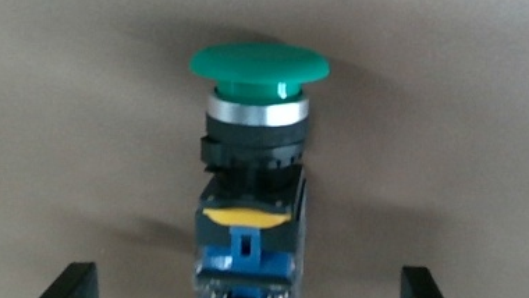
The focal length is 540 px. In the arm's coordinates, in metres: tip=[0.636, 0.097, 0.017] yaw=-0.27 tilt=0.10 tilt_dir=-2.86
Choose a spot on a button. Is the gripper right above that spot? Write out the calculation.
Button: at (256, 166)
Spot straight below the gripper: (254, 281)
Offset right in the image ≈ 0.002 m
Offset up in the image ≈ 0.040 m
Image right, in the arm's axes = (cos(yaw), sin(yaw)) = (cos(-0.27), sin(-0.27)) = (0.964, -0.267)
Image up, in the arm's axes = (-sin(yaw), cos(yaw)) = (0.267, 0.964)
Move = offset right × image right + offset up × image up = 0.002 × (0.964, -0.267) + 0.040 × (0.267, 0.964) = (0.013, 0.038) m
Target = tip + move = (0.636, 0.097) + (0.013, 0.038) = (0.649, 0.135) m
Distance to move = √(0.013² + 0.038²) = 0.040 m
Lined up (within 0.02 m)? 0.040 ≥ 0.02, so no
